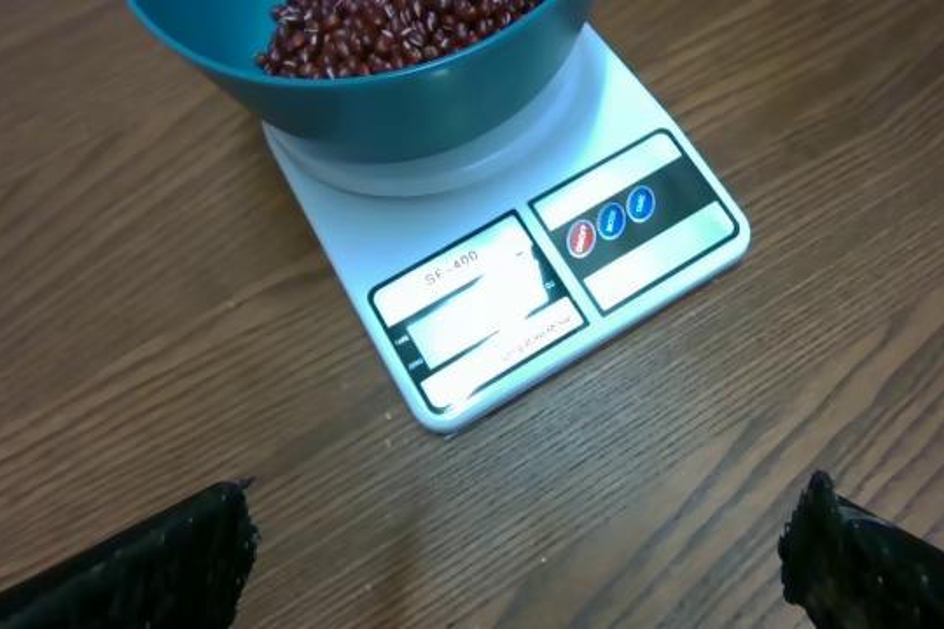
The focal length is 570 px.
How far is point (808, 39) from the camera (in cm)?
27.7
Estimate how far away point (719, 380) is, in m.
0.221
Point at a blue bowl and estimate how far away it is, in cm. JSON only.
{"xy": [397, 116], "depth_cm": 17.2}
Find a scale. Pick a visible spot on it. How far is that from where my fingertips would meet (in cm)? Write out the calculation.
Where the fingertips would meet: at (524, 517), depth: about 9.5 cm
Scale: at (514, 243), depth: about 22.6 cm
Ahead = object depth - fingertip depth = 22.6 - 9.5 = 13.1 cm
Right of the fingertips: about -0.5 cm
Down from the fingertips: about -6.3 cm
Straight-line distance = sqrt(ahead^2 + right^2 + down^2) = sqrt(13.1^2 + (-0.5)^2 + (-6.3)^2) = 14.5 cm
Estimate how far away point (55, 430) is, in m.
0.230
